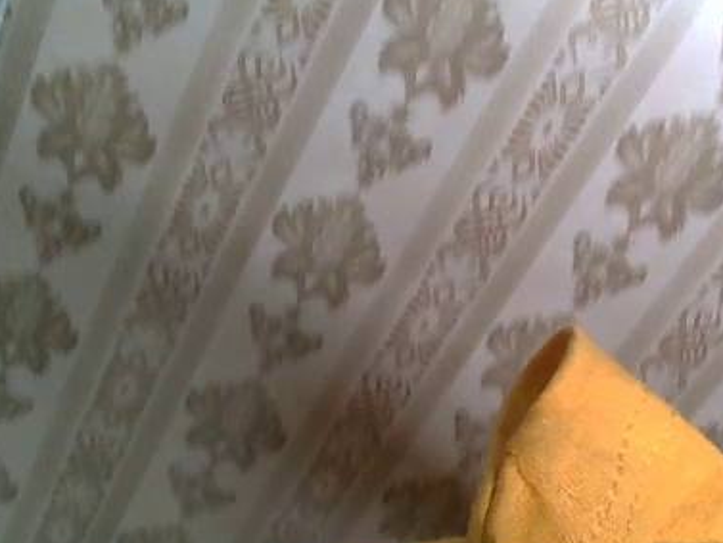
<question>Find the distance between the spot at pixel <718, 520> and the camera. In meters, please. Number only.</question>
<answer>0.101</answer>
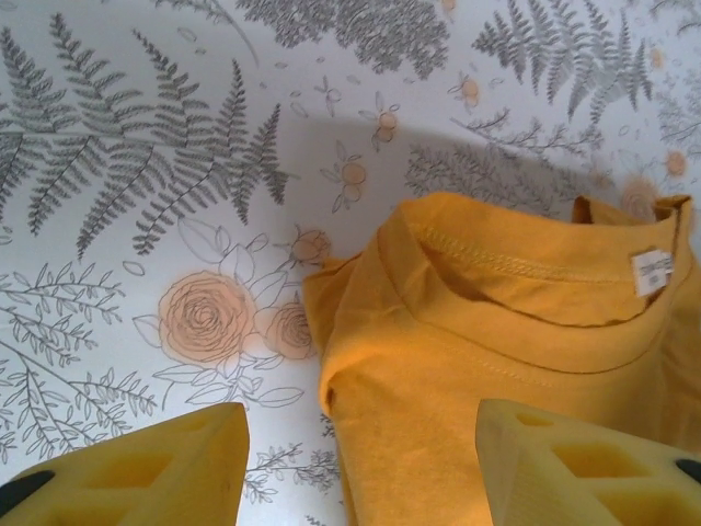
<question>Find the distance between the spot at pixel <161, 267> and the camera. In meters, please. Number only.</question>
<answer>0.181</answer>
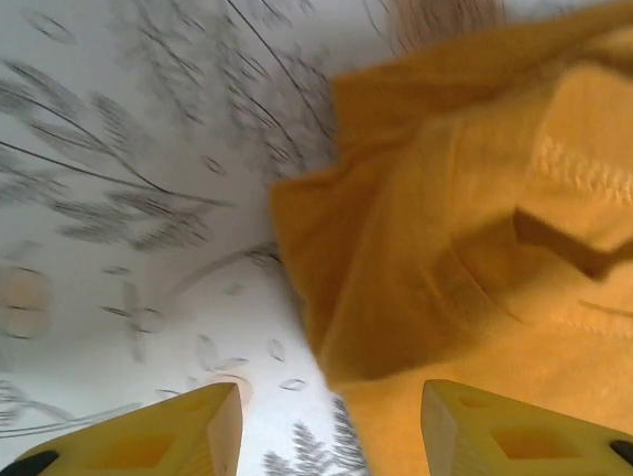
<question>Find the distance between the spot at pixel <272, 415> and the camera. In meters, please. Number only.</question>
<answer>0.126</answer>
